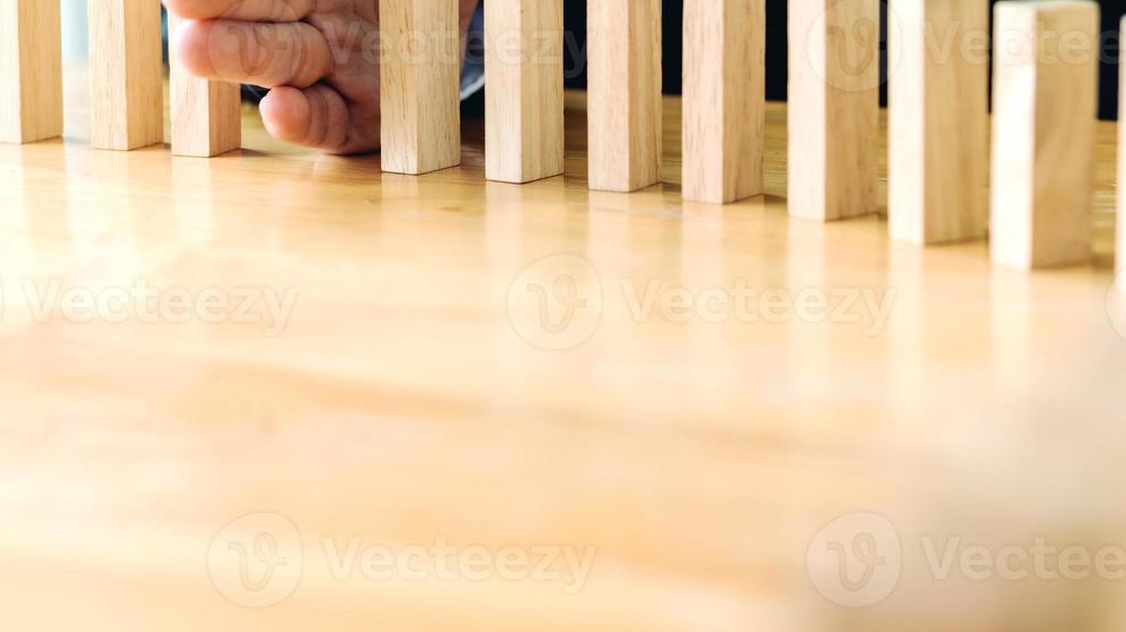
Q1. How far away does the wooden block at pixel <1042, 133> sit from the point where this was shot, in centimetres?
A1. 63.1 centimetres from the camera.

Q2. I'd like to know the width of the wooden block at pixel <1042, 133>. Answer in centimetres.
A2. I'd say 2.8 centimetres.

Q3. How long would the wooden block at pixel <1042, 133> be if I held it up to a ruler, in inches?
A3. 2.9 inches or so.

